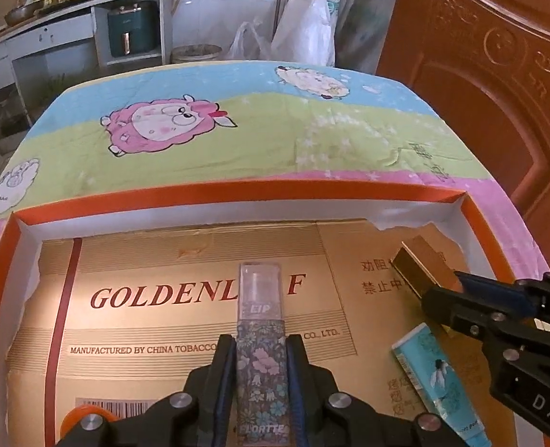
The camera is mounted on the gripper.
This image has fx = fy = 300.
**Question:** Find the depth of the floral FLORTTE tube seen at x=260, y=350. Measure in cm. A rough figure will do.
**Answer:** ~10 cm

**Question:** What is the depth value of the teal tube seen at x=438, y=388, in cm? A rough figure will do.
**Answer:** ~11 cm

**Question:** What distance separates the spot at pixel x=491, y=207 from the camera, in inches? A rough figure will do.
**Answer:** ~9 in

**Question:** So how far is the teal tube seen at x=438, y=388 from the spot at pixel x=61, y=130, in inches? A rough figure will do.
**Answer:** ~15 in

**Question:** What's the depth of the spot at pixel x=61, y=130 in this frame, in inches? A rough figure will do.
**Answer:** ~9 in

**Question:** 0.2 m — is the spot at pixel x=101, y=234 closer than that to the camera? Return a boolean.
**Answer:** true

